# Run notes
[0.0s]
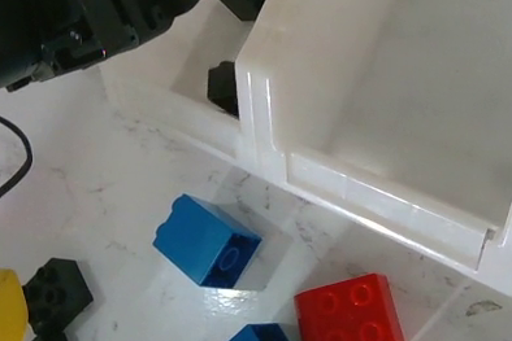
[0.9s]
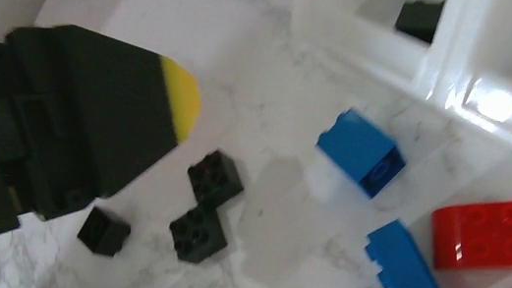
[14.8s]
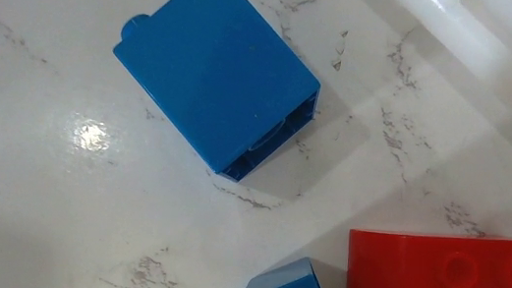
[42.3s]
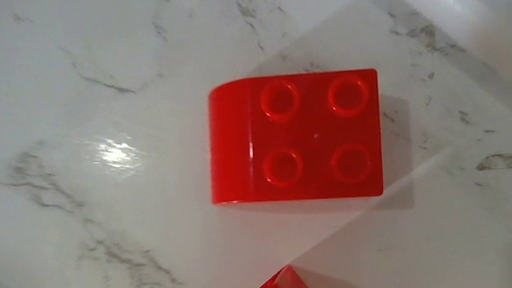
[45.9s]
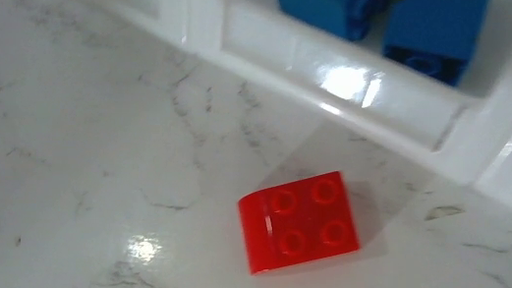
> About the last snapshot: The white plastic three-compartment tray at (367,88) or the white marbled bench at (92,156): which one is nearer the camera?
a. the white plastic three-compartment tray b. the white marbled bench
a. the white plastic three-compartment tray
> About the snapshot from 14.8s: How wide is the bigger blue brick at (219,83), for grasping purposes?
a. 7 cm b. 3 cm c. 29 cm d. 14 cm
b. 3 cm
